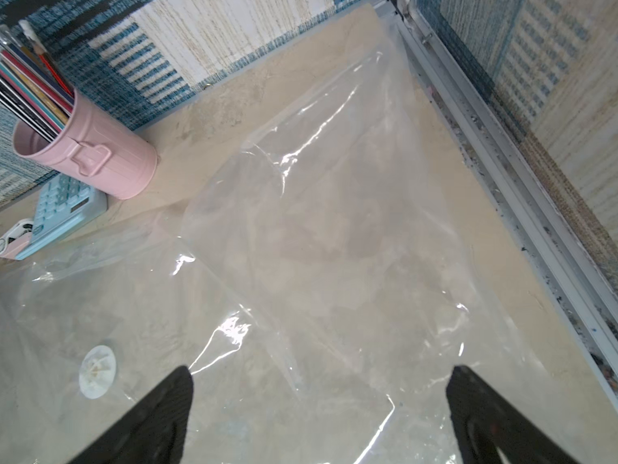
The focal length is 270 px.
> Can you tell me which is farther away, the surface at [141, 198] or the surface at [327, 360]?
The surface at [141, 198].
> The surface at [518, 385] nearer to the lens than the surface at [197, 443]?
Yes.
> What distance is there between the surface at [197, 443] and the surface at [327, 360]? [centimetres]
15.6 centimeters.
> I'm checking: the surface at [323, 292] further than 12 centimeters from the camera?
Yes.
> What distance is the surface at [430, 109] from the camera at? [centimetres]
29.9 centimeters.
